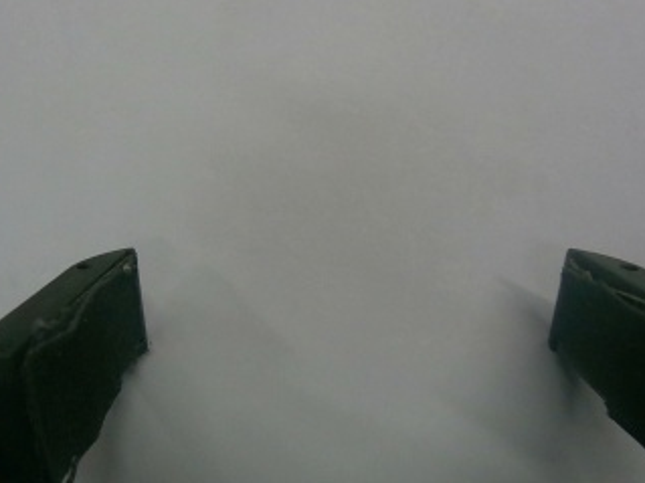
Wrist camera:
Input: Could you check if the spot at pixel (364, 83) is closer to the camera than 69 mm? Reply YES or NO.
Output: NO
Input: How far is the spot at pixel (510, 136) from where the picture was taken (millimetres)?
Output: 126 mm
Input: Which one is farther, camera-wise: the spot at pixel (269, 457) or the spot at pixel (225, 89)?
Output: The spot at pixel (225, 89)
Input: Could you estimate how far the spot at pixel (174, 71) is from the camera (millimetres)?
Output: 135 mm
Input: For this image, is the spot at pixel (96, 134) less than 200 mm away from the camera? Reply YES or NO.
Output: YES
